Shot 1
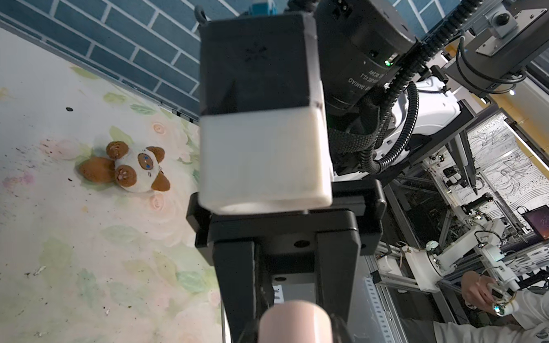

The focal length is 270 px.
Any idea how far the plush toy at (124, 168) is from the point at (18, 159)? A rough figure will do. About 11 cm
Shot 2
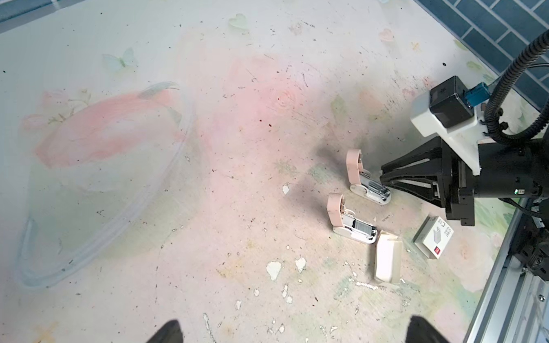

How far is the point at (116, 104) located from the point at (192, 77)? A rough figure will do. About 11 cm
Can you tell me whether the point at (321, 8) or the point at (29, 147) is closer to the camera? The point at (29, 147)
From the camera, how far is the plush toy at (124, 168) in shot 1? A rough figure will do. About 40 cm
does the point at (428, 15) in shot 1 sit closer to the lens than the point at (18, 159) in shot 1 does No
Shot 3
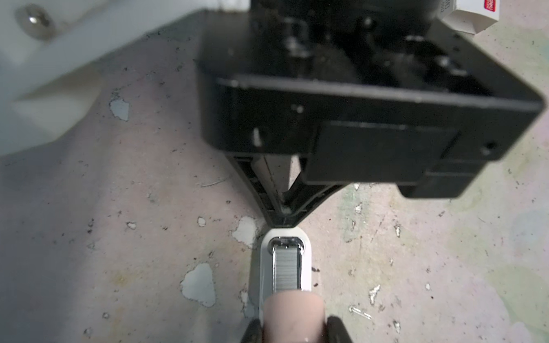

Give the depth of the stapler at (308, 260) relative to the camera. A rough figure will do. About 14 cm
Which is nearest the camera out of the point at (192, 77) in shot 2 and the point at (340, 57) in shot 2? The point at (192, 77) in shot 2
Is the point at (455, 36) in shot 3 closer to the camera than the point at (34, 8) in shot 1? Yes
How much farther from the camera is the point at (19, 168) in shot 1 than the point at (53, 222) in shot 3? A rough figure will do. 20 cm
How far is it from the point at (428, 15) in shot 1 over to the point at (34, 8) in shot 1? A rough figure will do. About 74 cm
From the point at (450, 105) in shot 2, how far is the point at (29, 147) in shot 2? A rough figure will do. About 45 cm
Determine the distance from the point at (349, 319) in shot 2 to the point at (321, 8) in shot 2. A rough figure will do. About 51 cm
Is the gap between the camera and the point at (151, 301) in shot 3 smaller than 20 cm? Yes
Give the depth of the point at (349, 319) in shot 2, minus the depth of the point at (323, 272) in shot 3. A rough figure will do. 18 cm
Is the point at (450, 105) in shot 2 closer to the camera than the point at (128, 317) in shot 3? No
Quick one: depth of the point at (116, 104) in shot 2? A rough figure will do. About 38 cm
